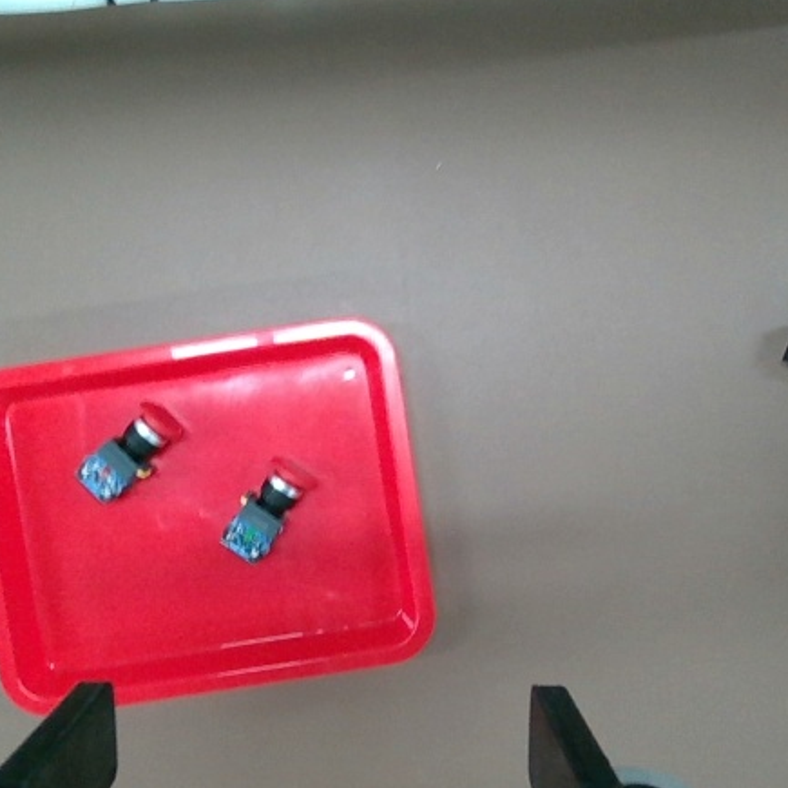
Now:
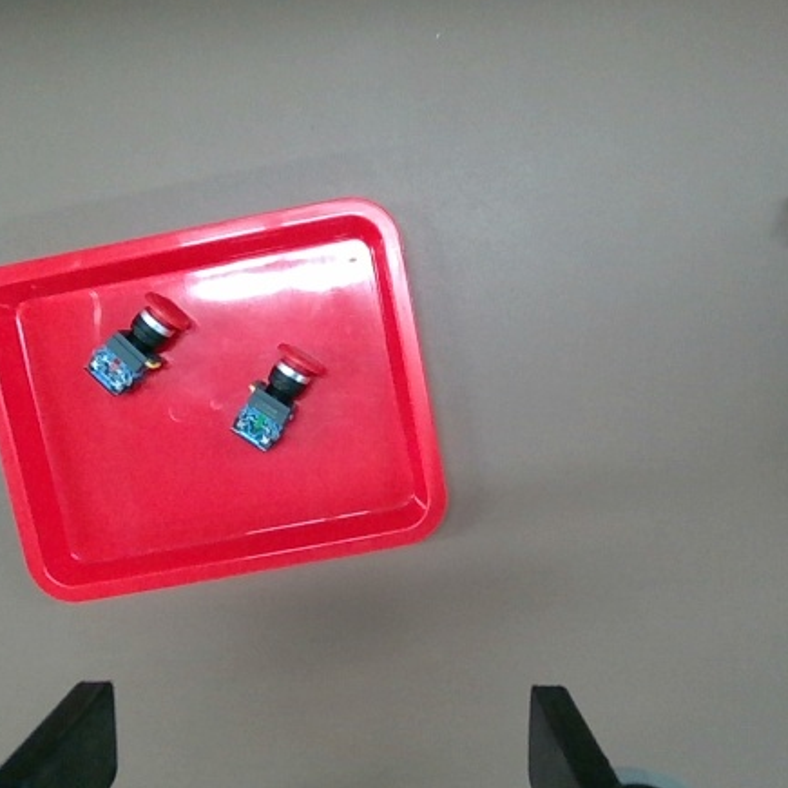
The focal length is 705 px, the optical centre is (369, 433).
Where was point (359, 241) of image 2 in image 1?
[355, 359]
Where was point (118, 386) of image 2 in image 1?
[107, 494]
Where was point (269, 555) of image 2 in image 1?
[253, 672]
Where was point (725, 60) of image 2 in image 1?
[708, 202]
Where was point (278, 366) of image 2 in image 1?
[269, 480]
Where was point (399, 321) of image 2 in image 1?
[393, 439]
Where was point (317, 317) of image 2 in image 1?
[311, 431]
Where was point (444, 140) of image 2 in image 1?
[441, 264]
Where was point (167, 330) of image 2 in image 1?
[159, 440]
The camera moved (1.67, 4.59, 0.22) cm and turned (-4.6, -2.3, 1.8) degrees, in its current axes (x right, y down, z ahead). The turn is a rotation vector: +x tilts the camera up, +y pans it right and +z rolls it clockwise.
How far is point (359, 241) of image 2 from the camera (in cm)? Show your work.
Same point in image 1: (355, 359)
Lens distortion: small
Corrected for the turn = (355, 359) rotated by (4.6, 2.3, -1.8) degrees = (380, 301)
Disparity in y = 301 - 241 = 60 px
Pixels from centre = 301 - 433 = -132 px
Depth = (focal length * move down - pixels from centre * move ahead) / disparity = (705 * 4.59 - (-132) * 0.22) / 60 = (3235.95 - (-29.04)) / 60 = 3264.99 / 60 = 54.4 cm
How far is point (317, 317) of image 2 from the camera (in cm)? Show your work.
Same point in image 1: (311, 431)
Lens distortion: small
Corrected for the turn = (311, 431) rotated by (4.6, 2.3, -1.8) degrees = (338, 376)
Disparity in y = 376 - 317 = 59 px
Pixels from centre = 376 - 433 = -57 px
Depth = (focal length * move down - pixels from centre * move ahead) / disparity = (705 * 4.59 - (-57) * 0.22) / 59 = (3235.95 - (-12.54)) / 59 = 3248.49 / 59 = 55.1 cm
